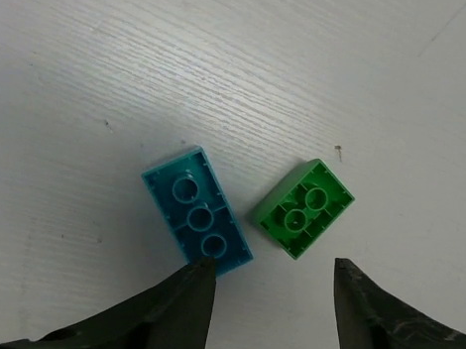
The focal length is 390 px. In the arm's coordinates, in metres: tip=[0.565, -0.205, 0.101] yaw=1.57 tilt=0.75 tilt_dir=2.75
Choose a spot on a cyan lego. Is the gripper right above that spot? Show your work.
Cyan lego: pixel (185, 187)
Where the gripper would land: (241, 233)
Gap right in the image ≈ -0.026 m
Gap up in the image ≈ 0.024 m
Image right, in the arm's axes = (cos(yaw), sin(yaw)) = (cos(1.57), sin(1.57)) = (0.001, 1.000)
Image up, in the arm's axes = (-sin(yaw), cos(yaw)) = (-1.000, 0.001)
Move = gap right × image right + gap up × image up = -0.026 × (0.001, 1.000) + 0.024 × (-1.000, 0.001) = (-0.024, -0.026) m
Target = tip + move = (0.565, -0.205) + (-0.024, -0.026) = (0.541, -0.231) m
Length of the move = √((-0.024)² + (-0.026)²) = 0.035 m
Lined up (within 0.02 m)? 0.035 ≥ 0.02, so no
